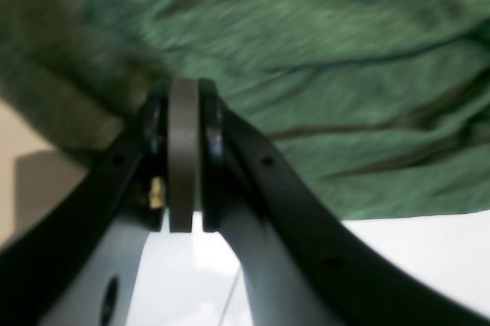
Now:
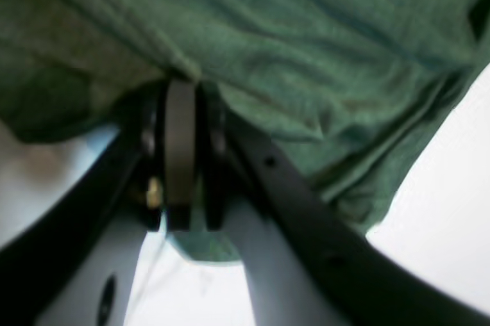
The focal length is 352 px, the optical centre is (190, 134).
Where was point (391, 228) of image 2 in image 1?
out of view
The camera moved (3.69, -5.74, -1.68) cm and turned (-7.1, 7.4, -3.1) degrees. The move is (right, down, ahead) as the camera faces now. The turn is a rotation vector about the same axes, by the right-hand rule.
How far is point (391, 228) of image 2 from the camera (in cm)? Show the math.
Match in image 1: out of view, so can't triangulate
Depth ~ 23.3 cm
